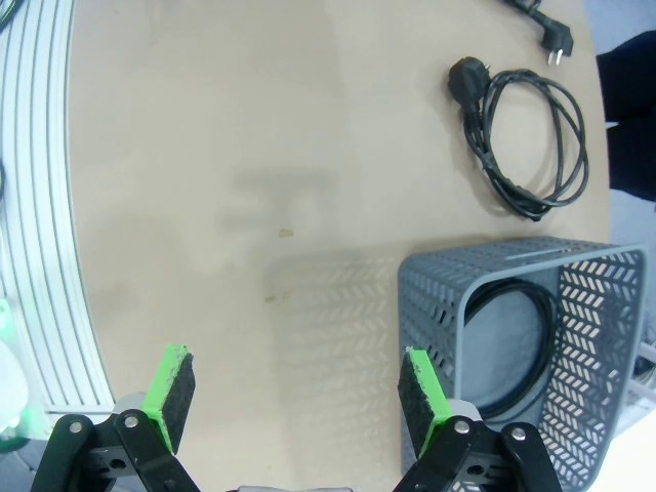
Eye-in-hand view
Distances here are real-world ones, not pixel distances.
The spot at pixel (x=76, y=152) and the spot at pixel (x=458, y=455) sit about 13.5 inches from each other.
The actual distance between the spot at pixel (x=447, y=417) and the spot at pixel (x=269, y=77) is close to 11.3 inches.
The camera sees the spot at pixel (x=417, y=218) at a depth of 13.1 inches.
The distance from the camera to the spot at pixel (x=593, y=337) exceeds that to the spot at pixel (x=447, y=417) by 9.1 inches.
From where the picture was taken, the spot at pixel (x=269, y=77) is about 11.3 inches away.
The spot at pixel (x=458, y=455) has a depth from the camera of 3.0 inches.
